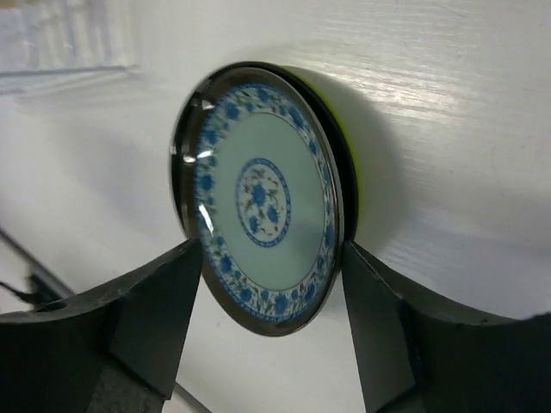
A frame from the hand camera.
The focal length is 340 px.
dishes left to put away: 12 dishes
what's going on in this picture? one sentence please a dark two-fingered gripper is reaching around a patterned blue and white plate that sits in front of a black one and a lime green one, over a white surface.
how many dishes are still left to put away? 12 dishes
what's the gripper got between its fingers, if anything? the edge of some plates
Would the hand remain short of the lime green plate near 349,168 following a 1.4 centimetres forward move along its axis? yes
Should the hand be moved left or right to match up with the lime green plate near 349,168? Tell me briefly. Relative to the gripper, the lime green plate near 349,168 is on the right.
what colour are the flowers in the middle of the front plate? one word blue
